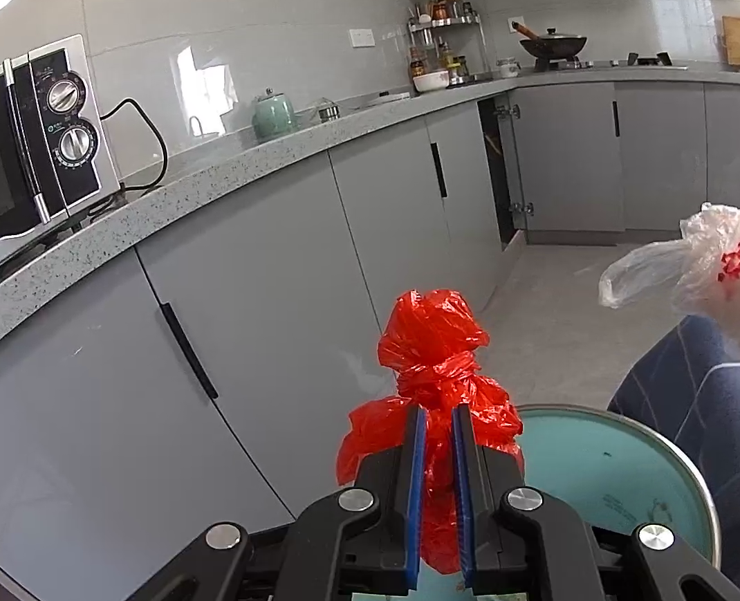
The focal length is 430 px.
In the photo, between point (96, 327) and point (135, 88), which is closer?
point (96, 327)

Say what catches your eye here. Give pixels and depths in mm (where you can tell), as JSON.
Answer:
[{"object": "clear bag", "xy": [732, 281]}, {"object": "knotted red plastic bag", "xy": [435, 357], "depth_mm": 138}, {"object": "open teal trash bin", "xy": [642, 467], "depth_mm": 222}]

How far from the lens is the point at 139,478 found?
451 mm

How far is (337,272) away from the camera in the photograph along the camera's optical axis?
77.0cm

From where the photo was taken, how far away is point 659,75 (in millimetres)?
1187

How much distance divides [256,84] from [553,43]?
1.244 m

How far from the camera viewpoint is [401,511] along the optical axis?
0.074m

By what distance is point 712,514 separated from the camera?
0.152m

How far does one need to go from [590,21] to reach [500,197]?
1.095 m

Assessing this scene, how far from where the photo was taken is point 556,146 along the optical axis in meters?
1.585

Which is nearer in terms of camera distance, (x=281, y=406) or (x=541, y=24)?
(x=281, y=406)

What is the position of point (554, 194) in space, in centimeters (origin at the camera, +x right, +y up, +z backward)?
(78.9, 47.0, -169.7)

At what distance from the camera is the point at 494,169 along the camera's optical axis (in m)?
1.773

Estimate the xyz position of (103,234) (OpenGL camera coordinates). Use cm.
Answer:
(-29.4, 7.3, -39.6)

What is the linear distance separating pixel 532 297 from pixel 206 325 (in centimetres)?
126.9

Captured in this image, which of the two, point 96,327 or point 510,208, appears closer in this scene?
point 96,327

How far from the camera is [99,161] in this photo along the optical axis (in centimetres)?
49.4

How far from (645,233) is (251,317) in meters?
1.682
